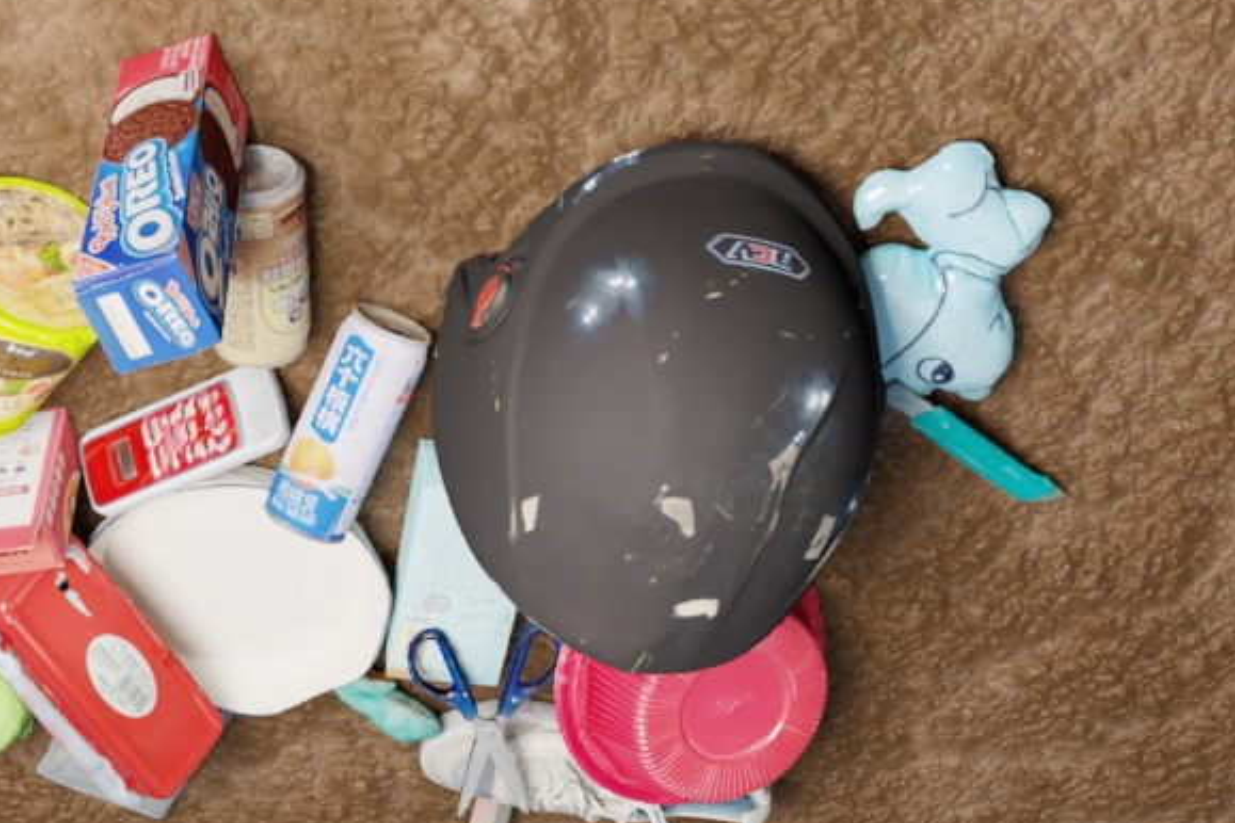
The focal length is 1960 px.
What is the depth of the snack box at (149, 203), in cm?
96.6
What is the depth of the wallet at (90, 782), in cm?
136.0
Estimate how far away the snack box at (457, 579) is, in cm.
123.4
